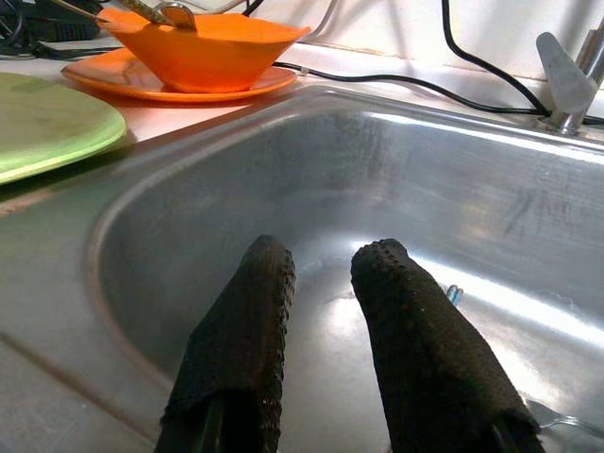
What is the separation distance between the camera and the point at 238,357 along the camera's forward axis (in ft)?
0.202

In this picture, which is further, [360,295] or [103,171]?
[103,171]

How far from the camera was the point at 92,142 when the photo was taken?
0.194m

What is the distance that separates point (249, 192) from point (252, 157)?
3.0 centimetres

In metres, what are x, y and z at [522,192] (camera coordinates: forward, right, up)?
(0.355, 0.211, 0.026)

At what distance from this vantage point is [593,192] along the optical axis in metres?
0.329

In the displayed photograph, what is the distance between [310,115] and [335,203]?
10.0 centimetres

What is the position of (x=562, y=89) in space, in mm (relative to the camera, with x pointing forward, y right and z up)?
(326, 230, 115)

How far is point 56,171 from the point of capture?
19.4 centimetres

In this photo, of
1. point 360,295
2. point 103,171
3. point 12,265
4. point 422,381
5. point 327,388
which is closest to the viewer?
point 422,381

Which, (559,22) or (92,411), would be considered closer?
(92,411)

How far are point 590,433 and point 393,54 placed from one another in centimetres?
43.2

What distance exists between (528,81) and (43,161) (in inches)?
17.84

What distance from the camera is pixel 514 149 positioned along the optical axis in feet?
1.137

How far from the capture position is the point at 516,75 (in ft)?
1.371

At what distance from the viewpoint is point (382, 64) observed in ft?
1.545

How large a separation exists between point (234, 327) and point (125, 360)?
0.205 feet

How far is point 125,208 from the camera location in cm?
19.2

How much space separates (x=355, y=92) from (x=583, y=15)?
23.5 centimetres

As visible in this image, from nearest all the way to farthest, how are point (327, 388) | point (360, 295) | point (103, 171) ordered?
point (360, 295) < point (103, 171) < point (327, 388)

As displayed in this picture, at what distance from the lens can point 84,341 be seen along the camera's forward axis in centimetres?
11.4

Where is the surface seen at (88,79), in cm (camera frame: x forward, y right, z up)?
(33.2, -18.8, 12.5)

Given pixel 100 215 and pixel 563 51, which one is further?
pixel 563 51
